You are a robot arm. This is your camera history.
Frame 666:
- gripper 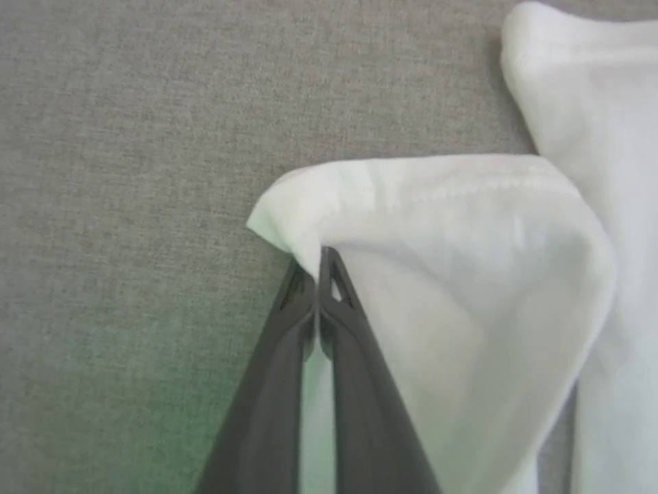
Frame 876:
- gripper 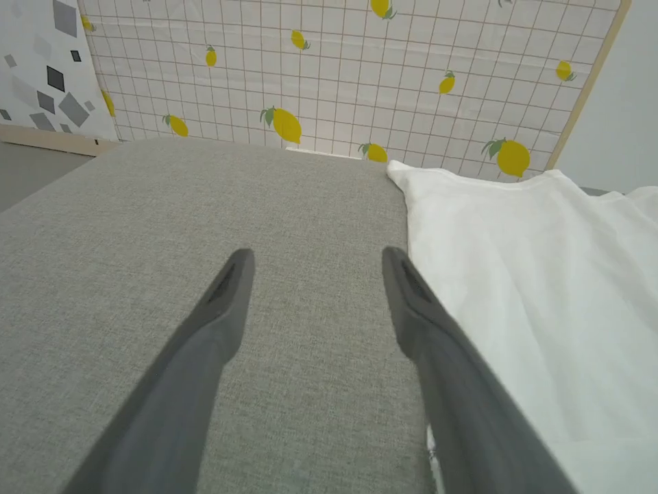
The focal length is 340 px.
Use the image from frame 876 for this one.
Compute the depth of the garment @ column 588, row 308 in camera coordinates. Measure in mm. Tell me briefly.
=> Close to 241mm.
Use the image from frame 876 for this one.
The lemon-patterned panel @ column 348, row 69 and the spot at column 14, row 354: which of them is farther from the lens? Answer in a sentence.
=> The lemon-patterned panel @ column 348, row 69 is farther.
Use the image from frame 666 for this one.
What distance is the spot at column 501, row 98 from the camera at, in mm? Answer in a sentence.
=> That's 118mm.
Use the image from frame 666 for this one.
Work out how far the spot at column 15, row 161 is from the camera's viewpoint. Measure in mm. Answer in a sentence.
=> It's roughly 108mm from the lens.
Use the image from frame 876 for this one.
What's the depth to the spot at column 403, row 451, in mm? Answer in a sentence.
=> It's about 166mm away.
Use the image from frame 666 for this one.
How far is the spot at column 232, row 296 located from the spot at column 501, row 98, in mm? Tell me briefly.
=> roughly 113mm
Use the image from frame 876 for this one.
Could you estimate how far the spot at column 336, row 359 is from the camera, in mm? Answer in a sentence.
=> The spot at column 336, row 359 sits about 198mm away.
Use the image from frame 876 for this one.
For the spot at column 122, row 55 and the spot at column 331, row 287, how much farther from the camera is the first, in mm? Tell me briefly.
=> Approximately 645mm.
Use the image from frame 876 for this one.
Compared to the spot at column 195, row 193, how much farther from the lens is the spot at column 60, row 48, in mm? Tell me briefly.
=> About 558mm.
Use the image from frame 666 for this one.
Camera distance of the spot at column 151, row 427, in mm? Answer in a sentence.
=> The depth is 104mm.
